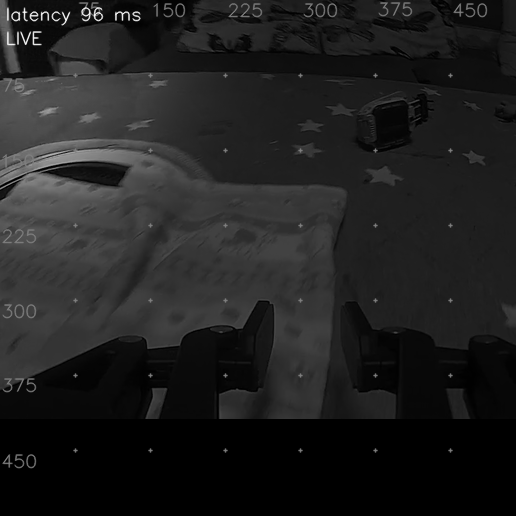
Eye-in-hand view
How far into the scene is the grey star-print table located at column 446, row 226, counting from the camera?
280 millimetres
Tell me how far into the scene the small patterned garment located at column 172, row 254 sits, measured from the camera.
270 millimetres
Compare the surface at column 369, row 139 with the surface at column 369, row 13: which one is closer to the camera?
the surface at column 369, row 139
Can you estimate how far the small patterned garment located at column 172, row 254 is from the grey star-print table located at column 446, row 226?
194 millimetres
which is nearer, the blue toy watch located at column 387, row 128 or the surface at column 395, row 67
the blue toy watch located at column 387, row 128
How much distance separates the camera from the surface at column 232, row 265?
255 millimetres
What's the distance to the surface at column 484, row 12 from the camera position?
1585 millimetres
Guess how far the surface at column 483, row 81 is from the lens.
1439 millimetres
